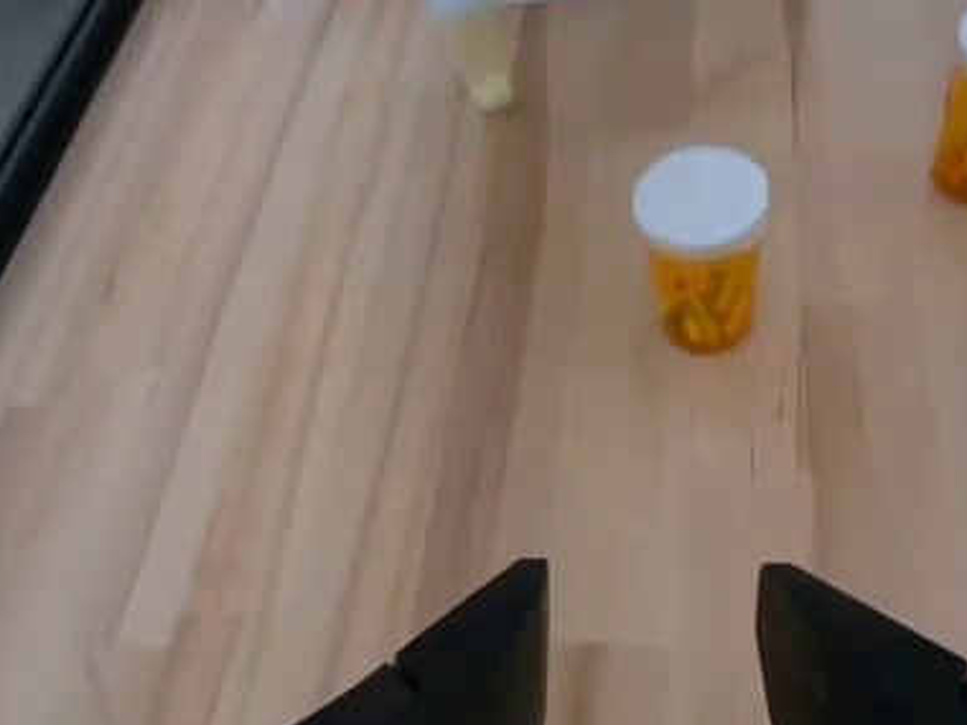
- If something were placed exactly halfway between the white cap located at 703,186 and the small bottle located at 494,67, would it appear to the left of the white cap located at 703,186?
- Yes.
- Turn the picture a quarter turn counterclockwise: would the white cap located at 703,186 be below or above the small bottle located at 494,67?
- Above.
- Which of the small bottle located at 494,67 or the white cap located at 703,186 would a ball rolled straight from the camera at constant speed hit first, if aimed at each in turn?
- The white cap.
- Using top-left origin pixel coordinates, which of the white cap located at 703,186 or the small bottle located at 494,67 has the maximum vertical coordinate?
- The white cap.
